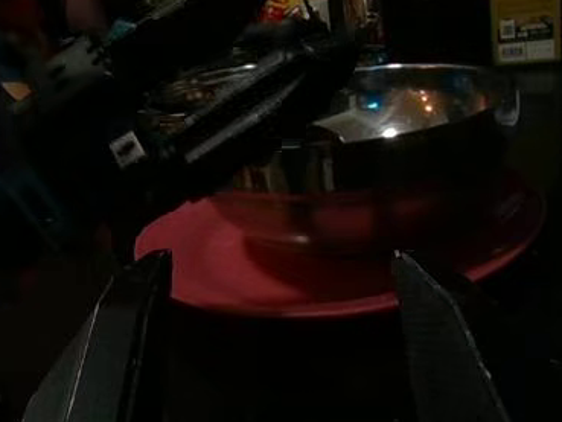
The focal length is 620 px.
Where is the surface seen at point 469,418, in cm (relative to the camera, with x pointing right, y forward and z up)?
(2.4, 8.0, -2.6)

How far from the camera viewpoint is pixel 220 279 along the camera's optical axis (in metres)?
0.299

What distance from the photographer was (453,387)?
0.086 meters

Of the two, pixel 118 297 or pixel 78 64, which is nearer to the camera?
pixel 118 297

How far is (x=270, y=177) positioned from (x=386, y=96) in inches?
5.25

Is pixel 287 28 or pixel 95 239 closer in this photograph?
pixel 95 239

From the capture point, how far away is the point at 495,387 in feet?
0.251

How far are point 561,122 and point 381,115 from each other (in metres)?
0.193

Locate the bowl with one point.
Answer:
(415, 127)

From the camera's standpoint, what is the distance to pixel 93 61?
0.604 ft

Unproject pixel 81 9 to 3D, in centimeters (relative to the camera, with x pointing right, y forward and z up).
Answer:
(-37.2, 110.2, 37.8)

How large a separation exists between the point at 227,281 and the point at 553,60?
488mm

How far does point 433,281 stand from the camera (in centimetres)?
9.8

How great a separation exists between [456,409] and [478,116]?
19.3cm

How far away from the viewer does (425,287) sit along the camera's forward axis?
0.100 meters

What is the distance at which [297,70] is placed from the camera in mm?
188

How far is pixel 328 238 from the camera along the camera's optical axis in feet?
0.904

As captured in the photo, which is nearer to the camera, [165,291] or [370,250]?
[165,291]
